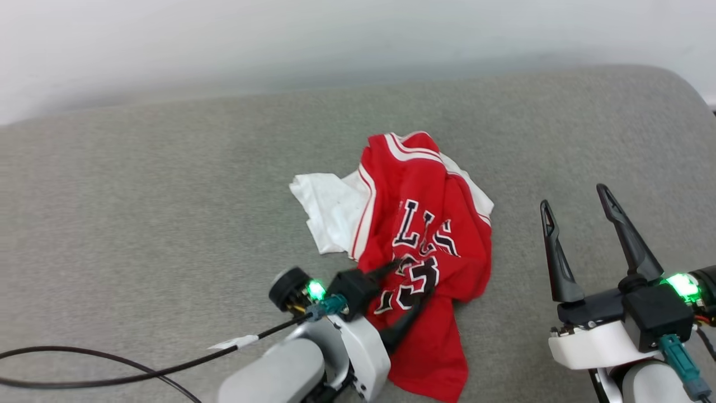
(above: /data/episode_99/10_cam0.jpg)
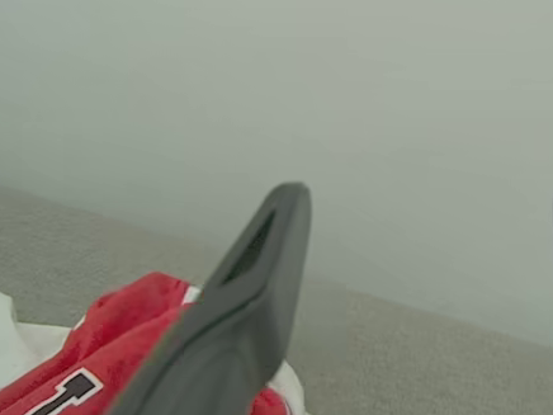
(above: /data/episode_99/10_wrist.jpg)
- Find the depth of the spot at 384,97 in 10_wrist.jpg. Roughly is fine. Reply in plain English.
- The z-distance from the camera to the spot at 384,97 in 10_wrist.jpg is 595 mm.
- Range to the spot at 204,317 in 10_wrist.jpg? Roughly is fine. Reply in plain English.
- From the look of it, the spot at 204,317 in 10_wrist.jpg is 87 mm from the camera.
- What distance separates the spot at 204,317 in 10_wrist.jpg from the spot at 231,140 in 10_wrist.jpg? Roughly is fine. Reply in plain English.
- From the spot at 204,317 in 10_wrist.jpg to the spot at 231,140 in 10_wrist.jpg it is 584 mm.
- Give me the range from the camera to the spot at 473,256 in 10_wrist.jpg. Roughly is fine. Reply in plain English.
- The distance from the camera to the spot at 473,256 in 10_wrist.jpg is 619 mm.
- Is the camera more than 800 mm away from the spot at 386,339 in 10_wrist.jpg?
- no
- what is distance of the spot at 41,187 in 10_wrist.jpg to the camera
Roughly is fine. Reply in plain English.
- In camera coordinates, the spot at 41,187 in 10_wrist.jpg has a depth of 759 mm.
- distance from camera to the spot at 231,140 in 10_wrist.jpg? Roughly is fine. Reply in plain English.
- The spot at 231,140 in 10_wrist.jpg lies at roughly 664 mm from the camera.
